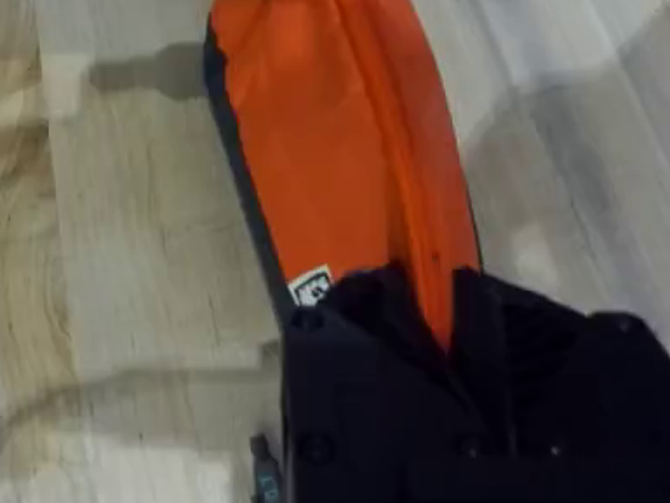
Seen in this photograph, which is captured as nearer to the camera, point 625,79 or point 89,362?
point 89,362

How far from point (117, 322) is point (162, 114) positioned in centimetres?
10.4

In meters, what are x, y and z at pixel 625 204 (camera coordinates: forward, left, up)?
(0.302, -0.131, 0.022)

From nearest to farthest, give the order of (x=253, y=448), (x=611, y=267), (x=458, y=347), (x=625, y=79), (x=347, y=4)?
(x=458, y=347)
(x=347, y=4)
(x=253, y=448)
(x=611, y=267)
(x=625, y=79)

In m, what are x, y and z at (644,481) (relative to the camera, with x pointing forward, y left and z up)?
(0.108, -0.049, -0.037)

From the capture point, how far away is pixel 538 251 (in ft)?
0.957

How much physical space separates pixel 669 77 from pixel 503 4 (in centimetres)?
8.8

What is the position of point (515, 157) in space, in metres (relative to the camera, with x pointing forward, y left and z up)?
(0.306, -0.084, 0.044)

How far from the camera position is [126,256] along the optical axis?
276 mm

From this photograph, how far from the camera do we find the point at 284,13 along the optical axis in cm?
20.9

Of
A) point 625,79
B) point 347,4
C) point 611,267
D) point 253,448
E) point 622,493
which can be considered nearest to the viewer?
point 622,493

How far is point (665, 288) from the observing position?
0.291 m

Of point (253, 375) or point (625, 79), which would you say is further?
point (625, 79)

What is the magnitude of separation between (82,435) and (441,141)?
0.595ft

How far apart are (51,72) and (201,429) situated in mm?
190

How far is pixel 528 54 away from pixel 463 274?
185 millimetres

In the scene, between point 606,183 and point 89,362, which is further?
point 606,183

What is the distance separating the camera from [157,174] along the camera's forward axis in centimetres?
28.9

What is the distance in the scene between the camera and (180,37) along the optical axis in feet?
1.031

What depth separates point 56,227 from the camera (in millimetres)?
278

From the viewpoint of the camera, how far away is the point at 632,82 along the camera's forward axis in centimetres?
32.4

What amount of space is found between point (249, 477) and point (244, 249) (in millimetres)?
95

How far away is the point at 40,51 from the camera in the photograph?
306 mm
